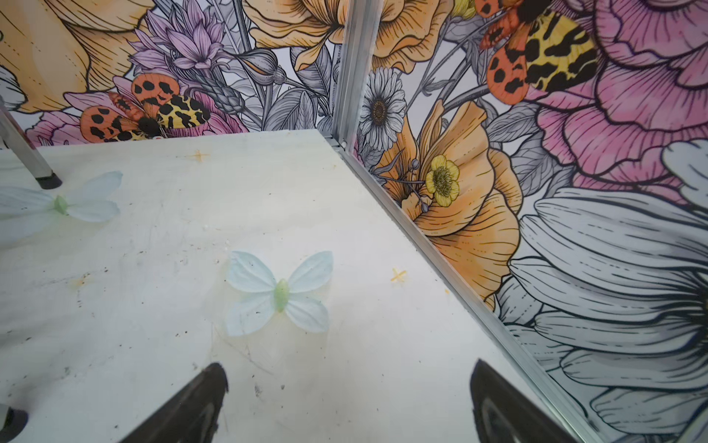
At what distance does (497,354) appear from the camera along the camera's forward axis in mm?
231

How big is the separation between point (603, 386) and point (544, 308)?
0.08 meters

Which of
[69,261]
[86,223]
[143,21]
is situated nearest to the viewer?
[69,261]

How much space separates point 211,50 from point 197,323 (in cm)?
33.7

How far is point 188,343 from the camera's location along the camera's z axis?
189 mm

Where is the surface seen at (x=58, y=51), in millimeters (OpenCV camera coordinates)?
(-317, -190, 273)

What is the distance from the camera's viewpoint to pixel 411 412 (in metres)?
0.19

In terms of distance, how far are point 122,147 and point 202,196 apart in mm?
143

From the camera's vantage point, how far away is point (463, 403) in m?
0.20

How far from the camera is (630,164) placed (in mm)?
194

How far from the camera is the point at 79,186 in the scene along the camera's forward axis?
269 millimetres

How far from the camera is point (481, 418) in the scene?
0.08 metres

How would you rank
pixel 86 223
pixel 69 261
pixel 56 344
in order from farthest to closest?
pixel 86 223, pixel 69 261, pixel 56 344

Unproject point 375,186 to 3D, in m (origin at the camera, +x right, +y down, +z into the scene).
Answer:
(0.048, -0.074, 0.415)

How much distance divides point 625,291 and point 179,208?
436 mm

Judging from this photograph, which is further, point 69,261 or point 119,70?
point 119,70

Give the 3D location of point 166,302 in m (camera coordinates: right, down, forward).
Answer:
(-0.150, 0.053, 0.206)

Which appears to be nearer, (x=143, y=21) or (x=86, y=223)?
(x=86, y=223)

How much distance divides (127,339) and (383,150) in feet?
1.31

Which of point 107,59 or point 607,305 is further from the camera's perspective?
point 107,59

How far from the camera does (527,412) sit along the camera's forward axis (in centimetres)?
6.6

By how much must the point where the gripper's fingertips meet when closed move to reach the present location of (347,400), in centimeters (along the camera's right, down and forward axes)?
(0.1, 6.5, 8.9)

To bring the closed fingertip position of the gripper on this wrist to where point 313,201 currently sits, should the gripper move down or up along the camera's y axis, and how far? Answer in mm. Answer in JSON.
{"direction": "up", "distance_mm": 91}

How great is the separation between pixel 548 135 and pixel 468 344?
0.657ft

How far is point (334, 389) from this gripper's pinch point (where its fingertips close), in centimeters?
11.0

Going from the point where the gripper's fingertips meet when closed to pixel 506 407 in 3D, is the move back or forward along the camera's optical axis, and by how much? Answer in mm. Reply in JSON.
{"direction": "back", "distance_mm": 23}

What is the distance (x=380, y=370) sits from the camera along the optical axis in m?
0.20
